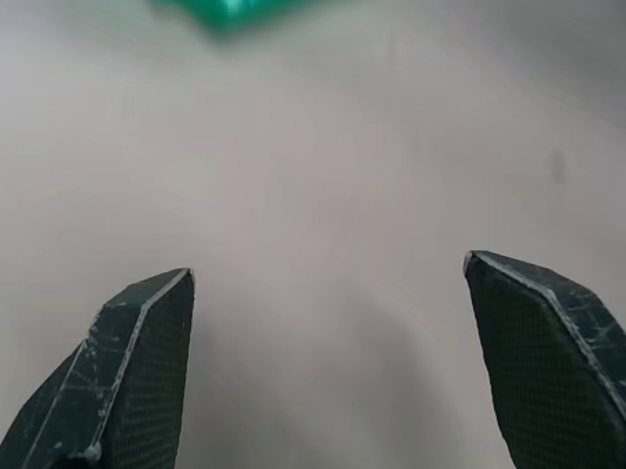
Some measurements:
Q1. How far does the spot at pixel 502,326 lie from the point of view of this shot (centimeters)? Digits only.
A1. 8.9

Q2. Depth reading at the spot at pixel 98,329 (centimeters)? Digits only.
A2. 6.9

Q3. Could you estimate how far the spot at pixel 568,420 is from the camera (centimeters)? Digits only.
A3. 6.9

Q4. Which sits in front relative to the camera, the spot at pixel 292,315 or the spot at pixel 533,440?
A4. spot at pixel 533,440

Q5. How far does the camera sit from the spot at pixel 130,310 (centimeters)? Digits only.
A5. 7.2

